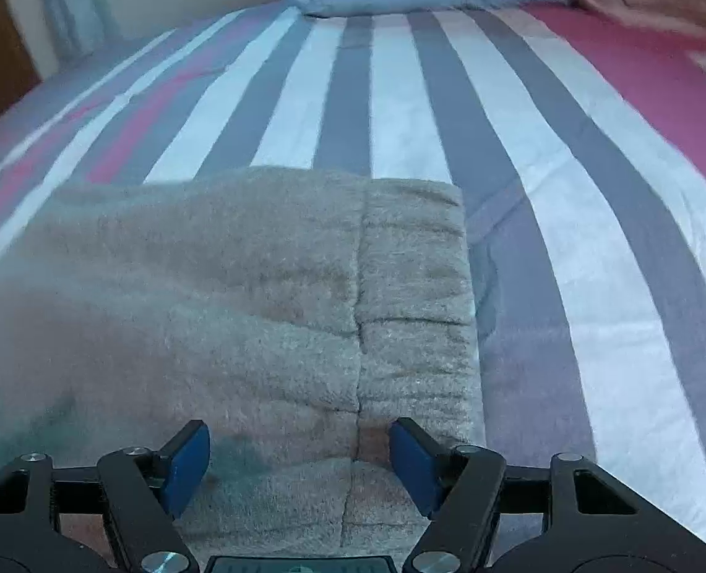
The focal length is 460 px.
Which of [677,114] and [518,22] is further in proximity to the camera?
[518,22]

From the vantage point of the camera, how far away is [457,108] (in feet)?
1.239

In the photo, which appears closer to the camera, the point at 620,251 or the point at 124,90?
the point at 620,251

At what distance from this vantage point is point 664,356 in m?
0.179

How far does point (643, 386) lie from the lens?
171mm

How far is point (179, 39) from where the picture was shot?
0.961 metres

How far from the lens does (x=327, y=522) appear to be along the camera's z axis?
0.397ft

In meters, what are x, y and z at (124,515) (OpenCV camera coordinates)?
(-0.036, 0.037, 0.062)

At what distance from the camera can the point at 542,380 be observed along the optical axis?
182mm

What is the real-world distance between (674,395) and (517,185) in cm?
16.5

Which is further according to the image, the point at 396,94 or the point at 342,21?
the point at 342,21

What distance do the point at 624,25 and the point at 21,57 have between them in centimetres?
219.4

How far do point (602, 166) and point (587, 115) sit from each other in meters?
0.096

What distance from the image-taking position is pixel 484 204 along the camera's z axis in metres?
0.271

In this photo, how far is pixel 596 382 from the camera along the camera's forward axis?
17.7cm

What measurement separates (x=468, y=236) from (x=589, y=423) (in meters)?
0.124

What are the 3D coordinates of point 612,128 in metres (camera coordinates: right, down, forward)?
(0.222, -0.136, 0.333)
